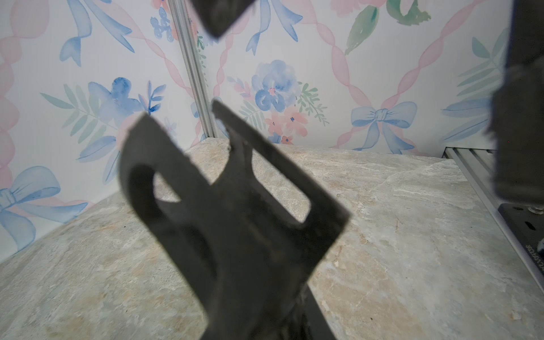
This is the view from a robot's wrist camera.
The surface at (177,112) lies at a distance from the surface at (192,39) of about 214mm.
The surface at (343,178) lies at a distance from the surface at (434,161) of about 206mm.
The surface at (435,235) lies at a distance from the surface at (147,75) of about 702mm.
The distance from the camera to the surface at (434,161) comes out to 410mm.
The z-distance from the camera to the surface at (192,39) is 590mm.
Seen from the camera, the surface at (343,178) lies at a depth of 394mm.
